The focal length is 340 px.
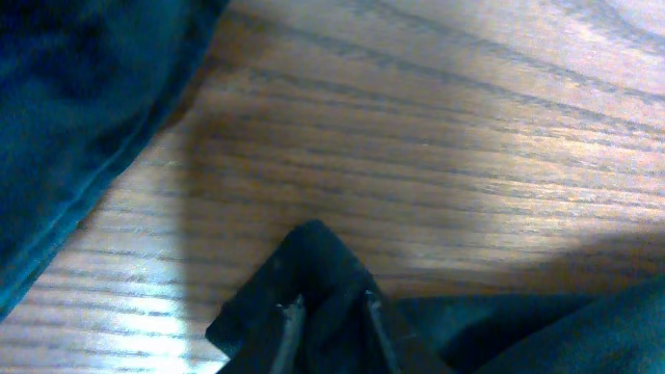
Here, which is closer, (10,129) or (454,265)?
(10,129)

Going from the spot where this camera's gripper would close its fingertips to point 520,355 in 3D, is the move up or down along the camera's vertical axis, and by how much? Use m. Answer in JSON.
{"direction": "down", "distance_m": 0.018}

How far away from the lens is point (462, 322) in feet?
0.35

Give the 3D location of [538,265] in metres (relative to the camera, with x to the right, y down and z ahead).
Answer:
(0.067, 0.026, 0.111)

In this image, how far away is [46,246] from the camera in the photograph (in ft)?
0.29

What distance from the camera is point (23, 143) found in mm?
82

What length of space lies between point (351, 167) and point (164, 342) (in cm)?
7.4

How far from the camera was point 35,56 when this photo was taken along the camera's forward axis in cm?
8.2

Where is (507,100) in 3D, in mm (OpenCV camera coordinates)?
(54, -28, 106)

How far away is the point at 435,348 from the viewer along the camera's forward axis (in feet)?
0.35

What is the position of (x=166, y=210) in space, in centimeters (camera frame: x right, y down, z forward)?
(-4.7, 0.6, 9.4)

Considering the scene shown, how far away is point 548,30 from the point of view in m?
0.11

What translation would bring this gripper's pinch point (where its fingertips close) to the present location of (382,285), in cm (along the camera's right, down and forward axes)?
(1.6, -0.4, 0.9)

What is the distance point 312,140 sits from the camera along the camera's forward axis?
9.9 centimetres

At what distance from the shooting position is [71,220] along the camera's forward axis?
8.9 cm

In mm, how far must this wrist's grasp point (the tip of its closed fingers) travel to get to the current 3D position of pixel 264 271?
22

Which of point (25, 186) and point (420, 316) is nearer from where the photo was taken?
point (25, 186)

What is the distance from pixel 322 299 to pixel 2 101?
0.09 metres

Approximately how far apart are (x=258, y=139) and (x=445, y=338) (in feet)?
0.28

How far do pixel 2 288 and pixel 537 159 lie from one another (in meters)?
0.16

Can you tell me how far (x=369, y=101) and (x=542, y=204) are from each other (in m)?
0.07

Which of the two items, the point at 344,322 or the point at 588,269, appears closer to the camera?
the point at 344,322

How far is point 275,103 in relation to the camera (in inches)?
3.80

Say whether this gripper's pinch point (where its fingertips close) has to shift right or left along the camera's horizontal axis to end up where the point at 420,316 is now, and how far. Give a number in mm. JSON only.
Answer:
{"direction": "right", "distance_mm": 27}
